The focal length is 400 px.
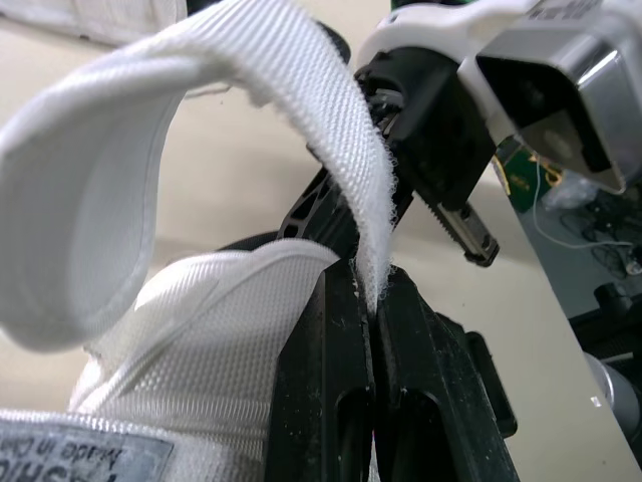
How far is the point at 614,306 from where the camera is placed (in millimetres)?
565

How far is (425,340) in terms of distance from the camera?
0.064 m

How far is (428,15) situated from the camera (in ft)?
0.438

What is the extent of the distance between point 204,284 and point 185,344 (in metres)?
0.017

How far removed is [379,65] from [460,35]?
2.8 cm

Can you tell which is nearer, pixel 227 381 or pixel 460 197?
pixel 227 381

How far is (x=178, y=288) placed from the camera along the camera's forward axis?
0.101m

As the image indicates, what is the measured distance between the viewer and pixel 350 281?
78 mm

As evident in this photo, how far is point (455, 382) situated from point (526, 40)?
0.089m

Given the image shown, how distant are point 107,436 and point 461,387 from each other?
0.056 m

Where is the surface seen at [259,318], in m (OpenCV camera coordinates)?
(-0.015, 0.019, 0.095)

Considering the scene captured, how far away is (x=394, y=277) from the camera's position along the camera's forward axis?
0.263 feet

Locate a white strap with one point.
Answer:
[302,91]

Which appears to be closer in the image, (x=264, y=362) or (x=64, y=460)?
(x=64, y=460)

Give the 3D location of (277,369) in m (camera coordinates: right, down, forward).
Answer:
(-0.007, 0.020, 0.062)

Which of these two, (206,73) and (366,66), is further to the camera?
(366,66)

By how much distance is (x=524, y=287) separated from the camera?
23.4 centimetres

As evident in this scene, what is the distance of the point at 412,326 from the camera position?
0.217 feet
